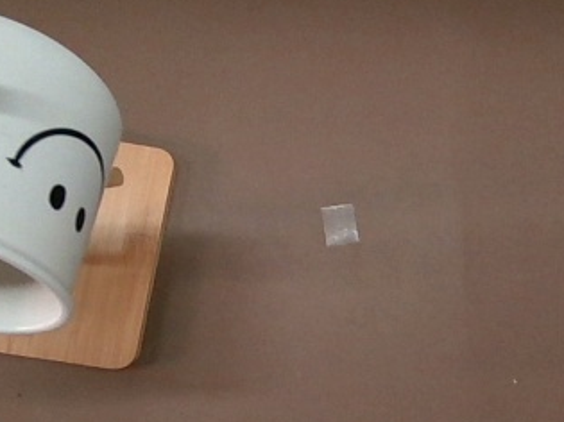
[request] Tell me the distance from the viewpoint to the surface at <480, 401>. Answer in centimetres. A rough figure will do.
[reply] 49 centimeters.
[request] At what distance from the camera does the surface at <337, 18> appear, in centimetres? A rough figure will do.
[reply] 55 centimeters.
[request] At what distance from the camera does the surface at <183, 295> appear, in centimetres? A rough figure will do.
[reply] 51 centimeters.
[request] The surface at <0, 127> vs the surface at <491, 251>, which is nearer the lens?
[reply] The surface at <0, 127>.
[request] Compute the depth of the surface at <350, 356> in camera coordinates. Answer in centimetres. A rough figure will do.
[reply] 50 centimeters.
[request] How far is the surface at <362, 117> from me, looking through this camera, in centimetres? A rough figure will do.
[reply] 53 centimeters.
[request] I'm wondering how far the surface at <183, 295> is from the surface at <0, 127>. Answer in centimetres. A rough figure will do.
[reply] 29 centimeters.
